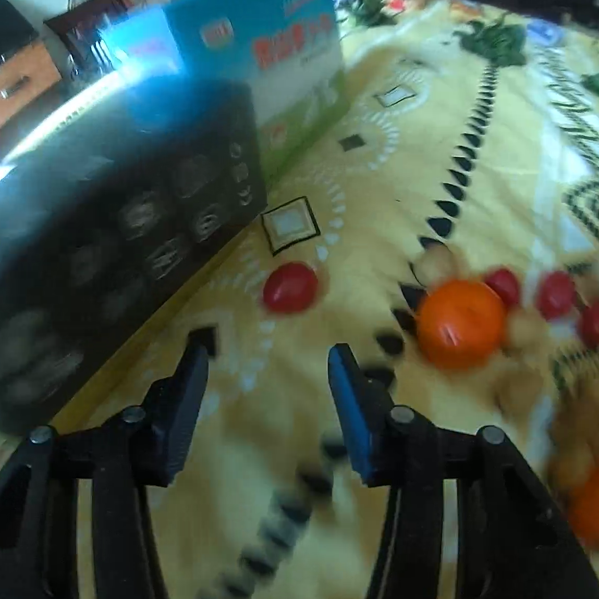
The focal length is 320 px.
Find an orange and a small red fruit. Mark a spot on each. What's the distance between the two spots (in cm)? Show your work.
Orange: pixel (461, 323), depth ≈ 11.8 cm
Small red fruit: pixel (290, 287), depth ≈ 16.1 cm
Difference in the image plane ≈ 7.3 cm
Depth difference = 16.1 − 11.8 = 4.3 cm
Straight-line distance = √(difference in the image plane² + depth difference²) = √(7.3² + 4.3²) = 8.5 cm
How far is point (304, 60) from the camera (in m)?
0.201
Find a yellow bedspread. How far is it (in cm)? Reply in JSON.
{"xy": [373, 180], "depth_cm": 20.3}
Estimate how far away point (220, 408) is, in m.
0.146
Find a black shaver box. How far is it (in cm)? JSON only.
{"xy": [85, 258], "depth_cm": 10.1}
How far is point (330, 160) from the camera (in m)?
0.228
